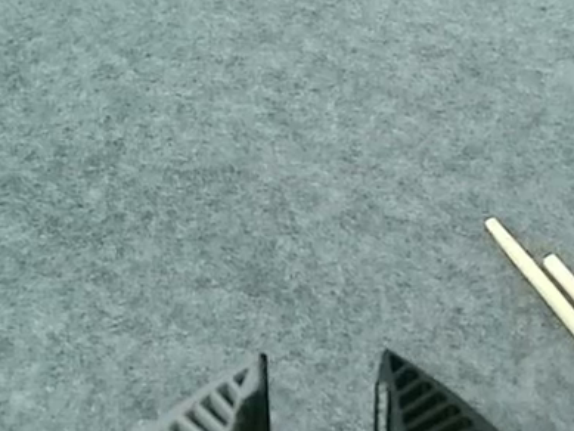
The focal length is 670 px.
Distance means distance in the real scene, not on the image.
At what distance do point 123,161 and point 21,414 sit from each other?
8.4cm

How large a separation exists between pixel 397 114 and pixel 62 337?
133 millimetres

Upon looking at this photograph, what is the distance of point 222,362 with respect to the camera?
18.6 centimetres

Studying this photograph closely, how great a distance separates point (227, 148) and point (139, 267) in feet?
0.17

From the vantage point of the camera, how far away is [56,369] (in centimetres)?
18.6

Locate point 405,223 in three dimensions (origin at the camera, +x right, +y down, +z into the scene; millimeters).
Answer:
(38, 3, 213)

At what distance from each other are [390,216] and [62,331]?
10.4 centimetres

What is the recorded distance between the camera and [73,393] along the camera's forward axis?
0.18m

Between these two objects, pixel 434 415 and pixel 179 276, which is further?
pixel 179 276

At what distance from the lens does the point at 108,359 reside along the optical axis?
18.7 cm

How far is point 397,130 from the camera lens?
0.23 metres

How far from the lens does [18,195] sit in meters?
0.21

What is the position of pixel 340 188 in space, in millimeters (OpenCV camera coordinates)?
(17, -9, 218)

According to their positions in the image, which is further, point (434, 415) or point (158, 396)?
point (158, 396)

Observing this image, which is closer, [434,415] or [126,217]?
[434,415]

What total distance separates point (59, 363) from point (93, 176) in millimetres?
62

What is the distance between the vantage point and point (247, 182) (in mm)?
218

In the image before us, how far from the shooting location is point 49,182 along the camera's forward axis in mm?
218

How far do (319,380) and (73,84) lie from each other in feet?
0.45

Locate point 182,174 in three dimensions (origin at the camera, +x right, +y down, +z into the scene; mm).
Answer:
(-34, -13, 220)

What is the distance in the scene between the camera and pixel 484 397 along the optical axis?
0.18 meters
